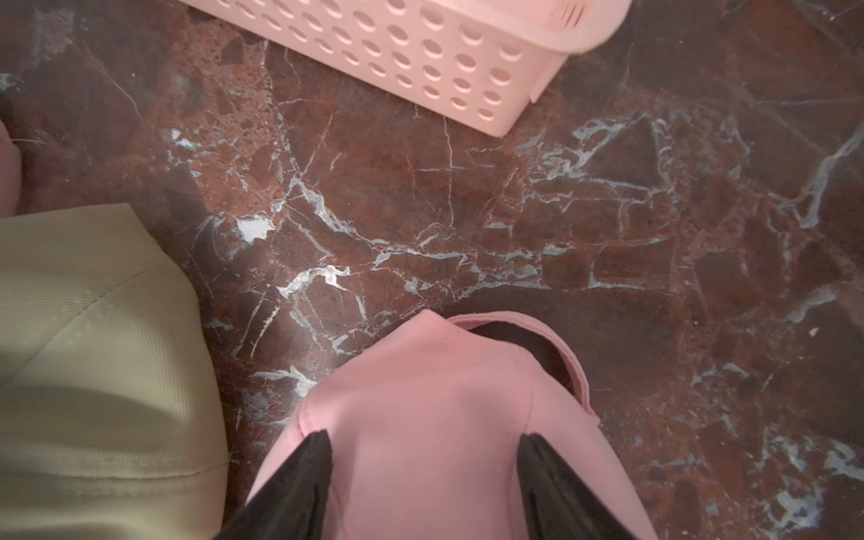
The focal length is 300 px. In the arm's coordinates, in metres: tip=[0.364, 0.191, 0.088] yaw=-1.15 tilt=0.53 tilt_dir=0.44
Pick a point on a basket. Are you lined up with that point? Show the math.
Basket: at (469, 59)
Going straight down, the gripper lands at: (425, 376)
Offset right in the image ≈ 0.015 m
Offset up in the image ≈ 0.130 m
Image right, in the arm's axes = (cos(yaw), sin(yaw)) = (cos(-1.15), sin(-1.15)) = (0.408, -0.913)
Image up, in the arm's axes = (-sin(yaw), cos(yaw)) = (0.913, 0.408)
Move = offset right * image right + offset up * image up = 0.015 * (0.408, -0.913) + 0.130 * (0.913, 0.408) = (0.125, 0.039) m
Target = tip + move = (0.364, 0.191) + (0.125, 0.039) = (0.489, 0.230) m
Length of the move = sqrt(0.125^2 + 0.039^2) = 0.131 m
Lined up (within 0.02 m)? 0.131 >= 0.02, so no
